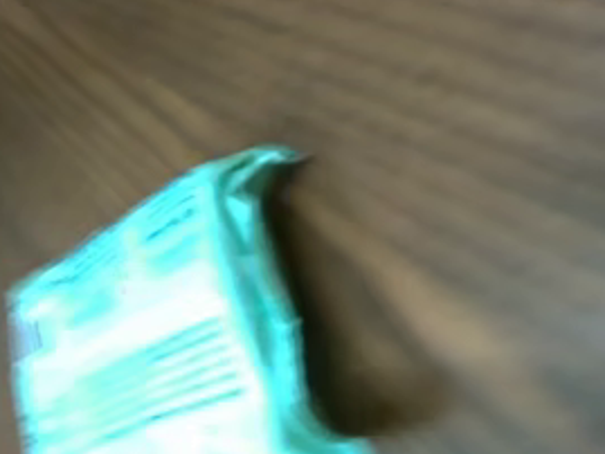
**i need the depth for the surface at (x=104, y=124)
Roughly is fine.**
22 cm

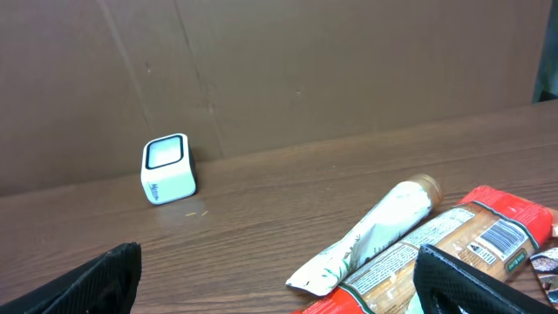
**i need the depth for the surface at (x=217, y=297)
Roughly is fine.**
31 cm

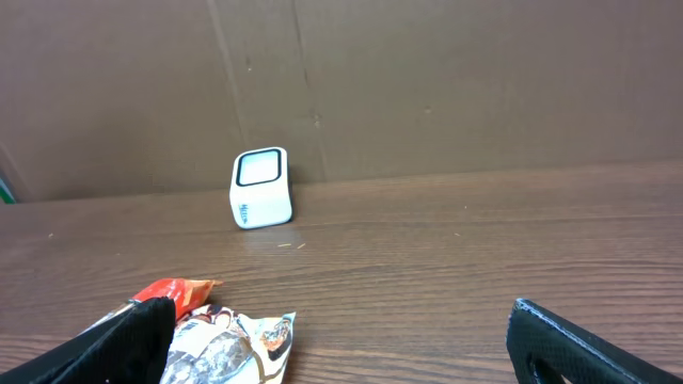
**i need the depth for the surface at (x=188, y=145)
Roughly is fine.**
69 cm

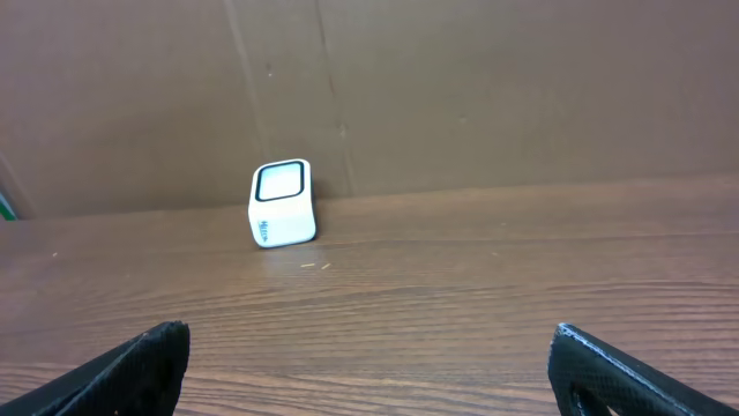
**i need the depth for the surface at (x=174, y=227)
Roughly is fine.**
67 cm

